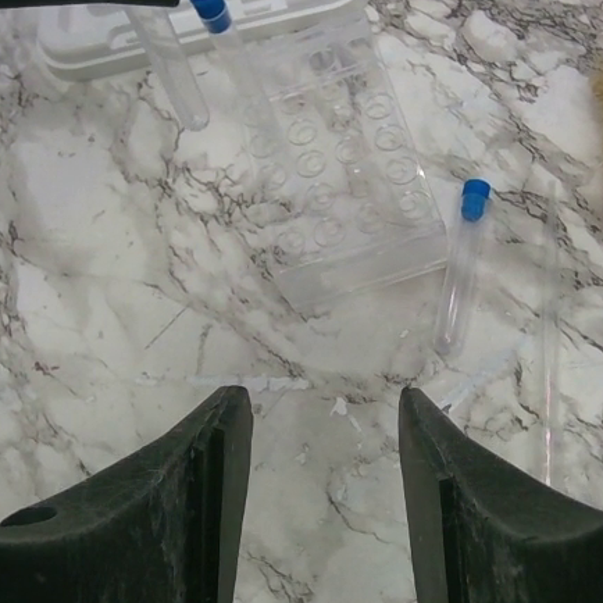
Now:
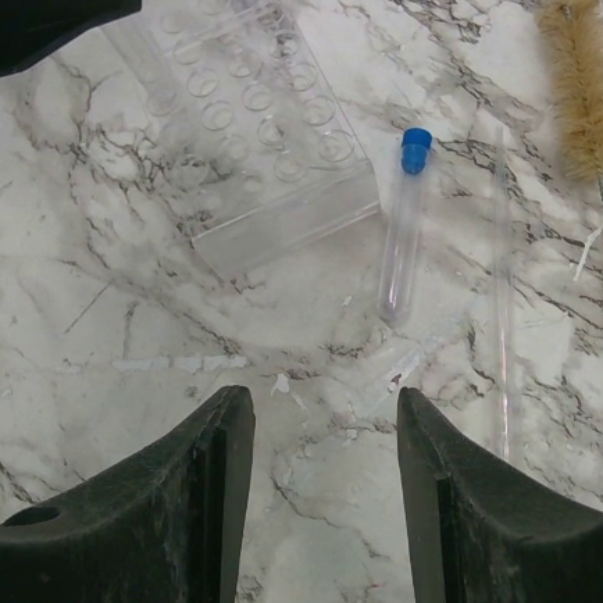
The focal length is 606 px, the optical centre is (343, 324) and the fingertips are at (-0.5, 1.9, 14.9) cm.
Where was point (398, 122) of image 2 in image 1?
[457, 172]
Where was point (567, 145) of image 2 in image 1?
out of view
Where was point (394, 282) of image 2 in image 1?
[449, 318]
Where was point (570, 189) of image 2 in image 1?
out of view
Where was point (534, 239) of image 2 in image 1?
[581, 286]
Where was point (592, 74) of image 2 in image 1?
out of view
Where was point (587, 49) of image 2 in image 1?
out of view
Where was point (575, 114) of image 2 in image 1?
out of view
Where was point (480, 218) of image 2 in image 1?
[531, 264]
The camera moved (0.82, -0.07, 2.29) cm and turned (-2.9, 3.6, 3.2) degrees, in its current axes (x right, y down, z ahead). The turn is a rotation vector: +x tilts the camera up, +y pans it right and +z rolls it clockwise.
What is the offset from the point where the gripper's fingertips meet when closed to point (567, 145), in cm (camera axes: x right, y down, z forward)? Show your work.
Same point in image 1: out of view, so can't triangulate
Depth ≈ 24.4 cm
Right of the camera = (x - centre x) * depth / focal length = (567 - 343) * 24.4 / 606 = 9.0 cm
Down from the camera = (y - centre y) * depth / focal length = (145 - 324) * 24.4 / 606 = -7.2 cm
Offset = (right, down, depth) - fingertips = (9.0, -7.2, 24.4) - (-0.5, 1.9, 14.9) = (9.5, -9.1, 9.5) cm
Is that point where the fingertips would close? no
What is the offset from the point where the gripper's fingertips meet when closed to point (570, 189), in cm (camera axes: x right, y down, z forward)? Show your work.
Same point in image 1: out of view, so can't triangulate
Depth ≈ 25.2 cm
Right of the camera = (x - centre x) * depth / focal length = (570 - 343) * 25.2 / 606 = 9.4 cm
Down from the camera = (y - centre y) * depth / focal length = (189 - 324) * 25.2 / 606 = -5.6 cm
Offset = (right, down, depth) - fingertips = (9.4, -5.6, 25.2) - (-0.5, 1.9, 14.9) = (9.9, -7.5, 10.3) cm
Is that point where the fingertips would close? no
